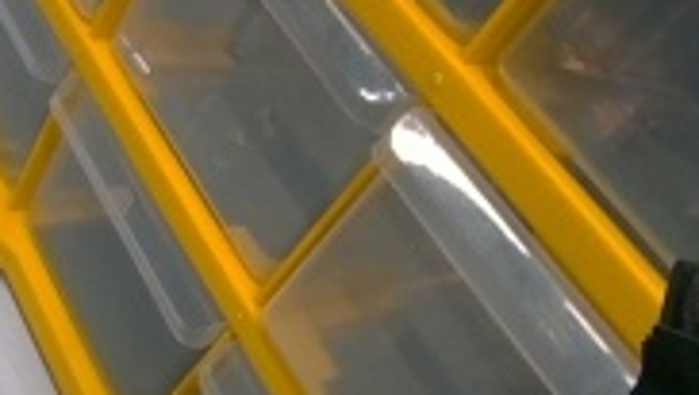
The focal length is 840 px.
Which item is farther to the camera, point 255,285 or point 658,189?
point 255,285

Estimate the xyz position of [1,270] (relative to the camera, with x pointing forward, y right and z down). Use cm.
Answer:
(34.7, -15.3, 3.2)

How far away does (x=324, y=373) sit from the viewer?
0.230m

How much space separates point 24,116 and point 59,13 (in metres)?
0.053

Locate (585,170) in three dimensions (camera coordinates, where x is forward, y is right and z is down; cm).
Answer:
(19.3, 5.0, -0.5)

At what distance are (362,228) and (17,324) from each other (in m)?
0.186

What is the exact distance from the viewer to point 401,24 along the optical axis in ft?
0.694

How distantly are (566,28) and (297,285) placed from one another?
9.7 centimetres

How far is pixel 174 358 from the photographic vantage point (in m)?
0.278

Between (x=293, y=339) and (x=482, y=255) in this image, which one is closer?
(x=482, y=255)

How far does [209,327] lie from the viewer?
0.255 m

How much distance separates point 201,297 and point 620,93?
134 mm

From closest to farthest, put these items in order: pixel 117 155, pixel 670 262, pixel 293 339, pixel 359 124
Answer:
pixel 670 262, pixel 359 124, pixel 293 339, pixel 117 155

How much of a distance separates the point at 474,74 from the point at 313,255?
0.218 feet

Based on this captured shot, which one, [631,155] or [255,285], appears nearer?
[631,155]

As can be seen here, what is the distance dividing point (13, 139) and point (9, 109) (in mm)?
14

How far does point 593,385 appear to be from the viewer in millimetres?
175

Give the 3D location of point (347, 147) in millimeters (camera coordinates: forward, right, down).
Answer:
(230, -1, -13)

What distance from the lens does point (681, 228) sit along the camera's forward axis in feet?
0.596

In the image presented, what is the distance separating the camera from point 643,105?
186mm

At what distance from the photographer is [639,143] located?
186 mm

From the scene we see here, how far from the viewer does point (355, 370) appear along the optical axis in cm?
22.4

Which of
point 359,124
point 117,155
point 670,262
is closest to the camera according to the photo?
point 670,262
